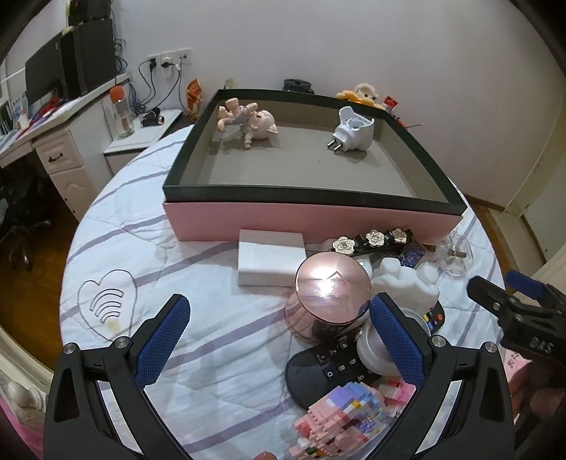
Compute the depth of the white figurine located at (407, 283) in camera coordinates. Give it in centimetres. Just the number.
10.5
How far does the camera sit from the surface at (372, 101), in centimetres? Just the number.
75.0
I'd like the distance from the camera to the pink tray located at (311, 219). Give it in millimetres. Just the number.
161
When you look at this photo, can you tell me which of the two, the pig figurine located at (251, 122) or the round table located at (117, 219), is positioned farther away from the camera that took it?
pig figurine
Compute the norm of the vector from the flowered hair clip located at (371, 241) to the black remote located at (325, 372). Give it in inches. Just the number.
4.0
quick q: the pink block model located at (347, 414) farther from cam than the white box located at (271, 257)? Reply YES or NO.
NO
